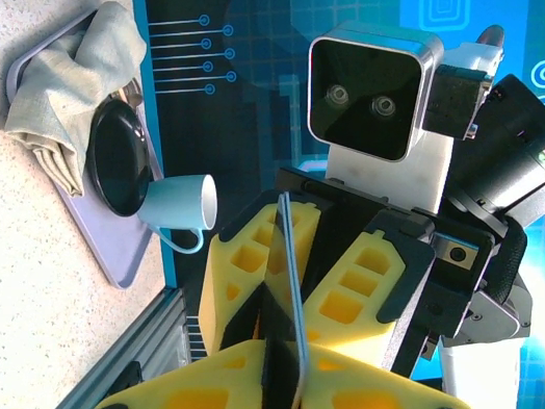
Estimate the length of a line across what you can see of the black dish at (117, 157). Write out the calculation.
True size ~ 14.2 cm
Edges: (109, 102), (125, 215)
Size in pixels = sqrt((125 - 109)**2 + (215 - 102)**2) = 114 px
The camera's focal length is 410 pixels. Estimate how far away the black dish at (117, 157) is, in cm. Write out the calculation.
Distance from the camera = focal length * true size / size in pixels = 410 * 14.2 / 114 = 51.1 cm
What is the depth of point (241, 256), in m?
0.138
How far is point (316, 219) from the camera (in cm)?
15.1
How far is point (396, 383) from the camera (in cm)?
6.9
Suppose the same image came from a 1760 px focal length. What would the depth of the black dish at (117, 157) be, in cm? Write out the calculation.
Distance from the camera = focal length * true size / size in pixels = 1760 * 14.2 / 114 = 219.2 cm
